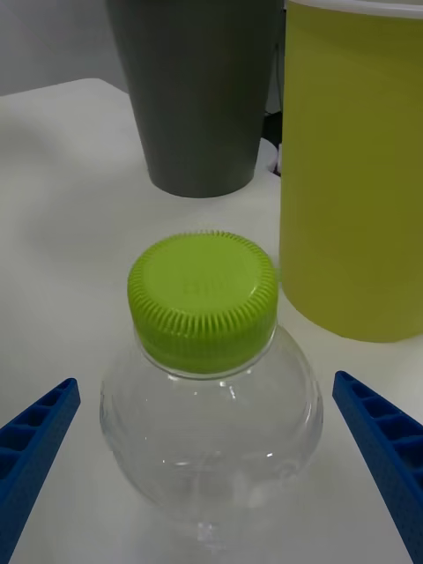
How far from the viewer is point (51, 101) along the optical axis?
0.774m

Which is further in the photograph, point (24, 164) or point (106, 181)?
point (24, 164)

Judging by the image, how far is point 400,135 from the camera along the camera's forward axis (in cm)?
17.0

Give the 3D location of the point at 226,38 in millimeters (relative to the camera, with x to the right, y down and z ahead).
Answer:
(18, -235, 327)

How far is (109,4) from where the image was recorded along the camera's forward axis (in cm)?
34.2

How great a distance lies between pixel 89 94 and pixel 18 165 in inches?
13.55

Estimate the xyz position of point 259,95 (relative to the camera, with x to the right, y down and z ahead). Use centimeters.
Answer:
(5.9, -21.8, 39.5)

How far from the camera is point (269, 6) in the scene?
323mm

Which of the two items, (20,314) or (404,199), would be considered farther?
(20,314)

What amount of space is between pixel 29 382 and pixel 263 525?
0.675 ft

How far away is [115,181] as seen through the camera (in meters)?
0.515

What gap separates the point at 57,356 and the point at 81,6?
184.9 centimetres

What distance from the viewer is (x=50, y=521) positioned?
0.213 metres

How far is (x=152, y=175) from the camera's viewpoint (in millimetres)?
496

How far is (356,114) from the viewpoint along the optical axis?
0.178m

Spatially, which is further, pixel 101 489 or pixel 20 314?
pixel 20 314

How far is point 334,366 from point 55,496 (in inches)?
8.93
